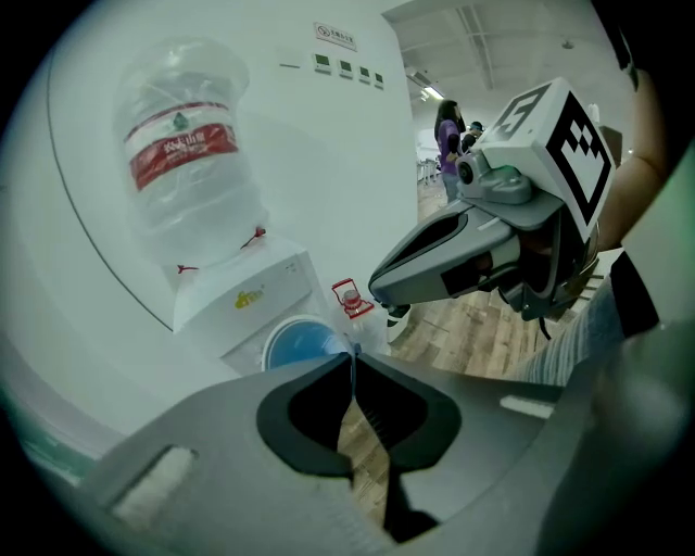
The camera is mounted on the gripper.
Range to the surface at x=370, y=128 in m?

Its depth is about 0.669 m.

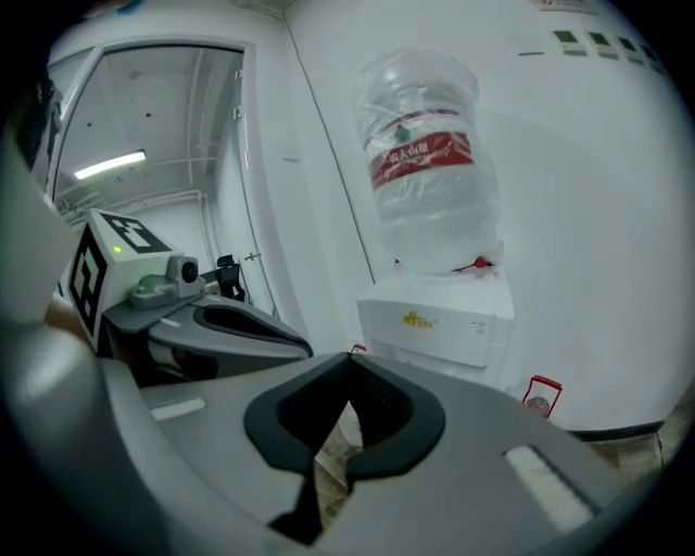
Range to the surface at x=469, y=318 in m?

Its depth is about 0.205 m.

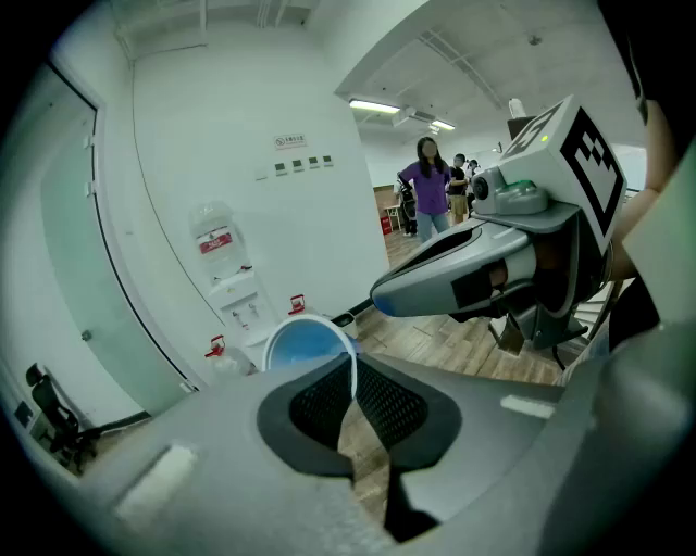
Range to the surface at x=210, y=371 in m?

Its depth is about 0.837 m.

